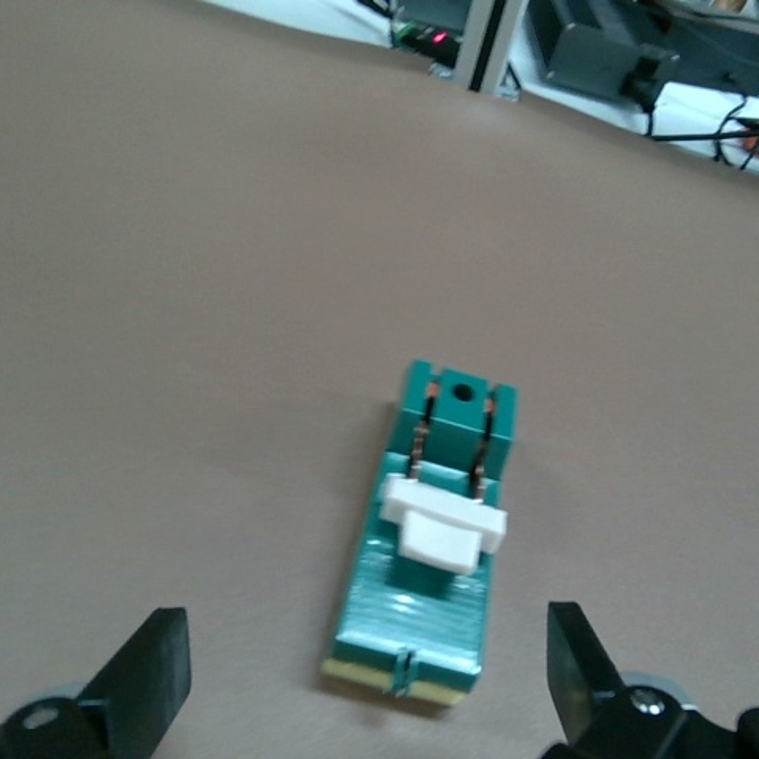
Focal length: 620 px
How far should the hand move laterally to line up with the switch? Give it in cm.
1.5cm to the right.
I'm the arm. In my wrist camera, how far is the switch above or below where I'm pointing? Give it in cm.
1.7cm up.
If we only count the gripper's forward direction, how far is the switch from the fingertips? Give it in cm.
1.3cm.
